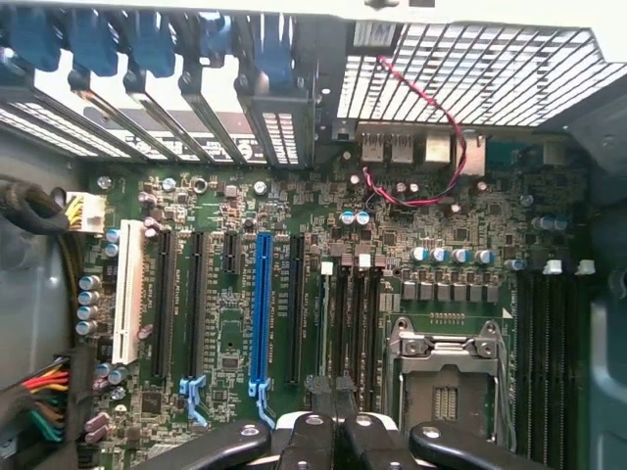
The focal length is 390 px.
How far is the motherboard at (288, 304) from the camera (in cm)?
24.4
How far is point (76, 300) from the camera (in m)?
0.24
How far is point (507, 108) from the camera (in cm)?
18.9
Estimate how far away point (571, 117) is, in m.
0.19
